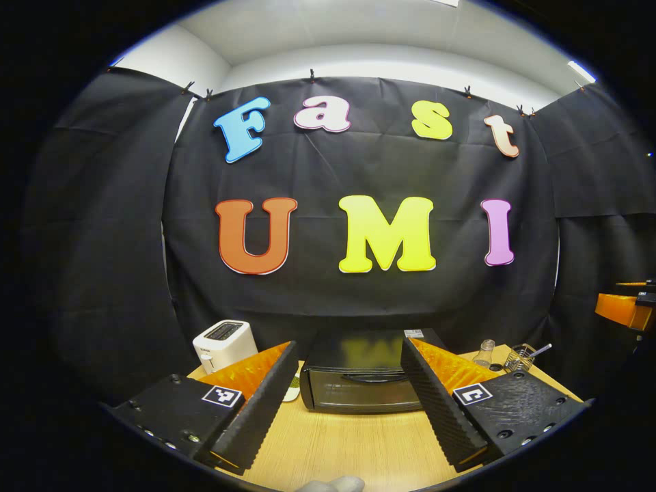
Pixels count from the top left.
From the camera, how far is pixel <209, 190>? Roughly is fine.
27 in.
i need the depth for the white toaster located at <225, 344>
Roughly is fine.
18 in.
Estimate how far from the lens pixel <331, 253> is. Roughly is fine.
27 in.
